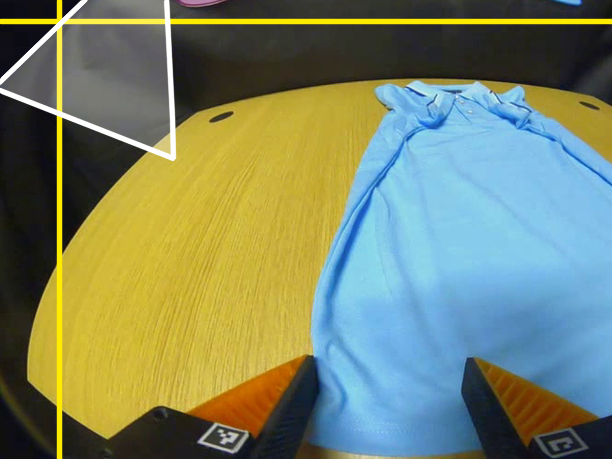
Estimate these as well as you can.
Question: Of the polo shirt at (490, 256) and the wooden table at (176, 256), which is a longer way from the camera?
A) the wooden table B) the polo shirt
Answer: A

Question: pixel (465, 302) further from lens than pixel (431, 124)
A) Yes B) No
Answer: B

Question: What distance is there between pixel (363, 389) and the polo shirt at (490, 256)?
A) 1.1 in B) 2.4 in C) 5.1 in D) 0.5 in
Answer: C

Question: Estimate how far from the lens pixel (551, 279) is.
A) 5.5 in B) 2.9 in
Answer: A

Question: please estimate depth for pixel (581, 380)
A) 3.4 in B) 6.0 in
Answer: A

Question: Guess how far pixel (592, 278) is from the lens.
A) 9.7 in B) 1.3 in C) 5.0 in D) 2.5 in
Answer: C

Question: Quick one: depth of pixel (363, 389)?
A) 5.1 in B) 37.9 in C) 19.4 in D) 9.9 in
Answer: A

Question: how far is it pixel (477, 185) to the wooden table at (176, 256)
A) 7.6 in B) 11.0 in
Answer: B

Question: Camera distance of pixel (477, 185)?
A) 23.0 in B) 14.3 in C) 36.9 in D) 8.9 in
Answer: D

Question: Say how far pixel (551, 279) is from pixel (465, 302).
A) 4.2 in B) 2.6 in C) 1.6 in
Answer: B

